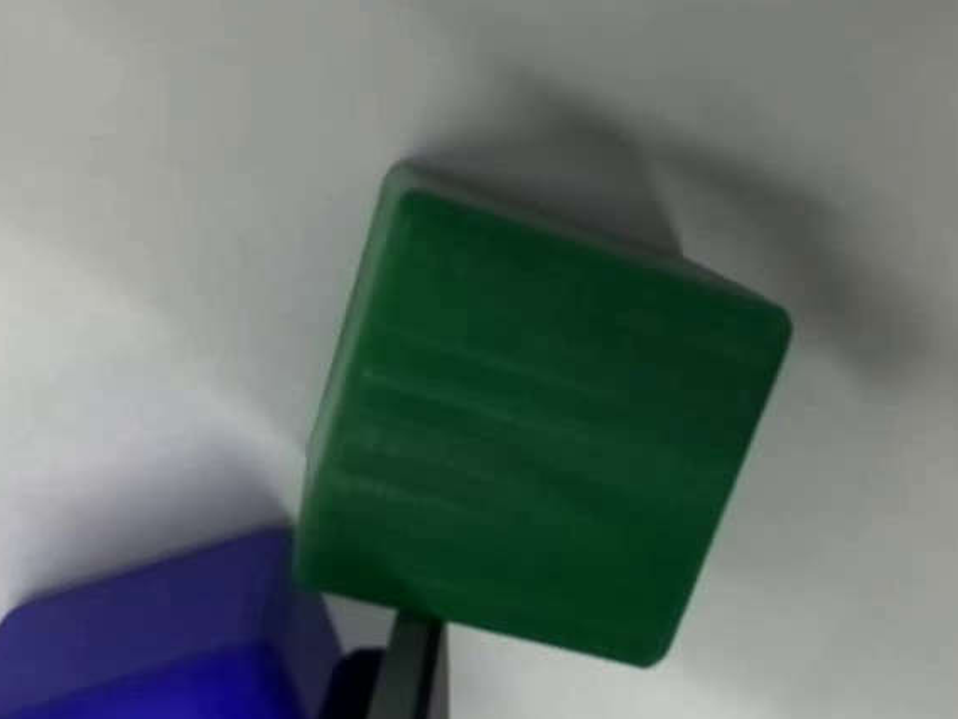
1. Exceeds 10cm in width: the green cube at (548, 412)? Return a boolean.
False
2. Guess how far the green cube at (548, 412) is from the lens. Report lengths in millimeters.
Maybe 139mm.
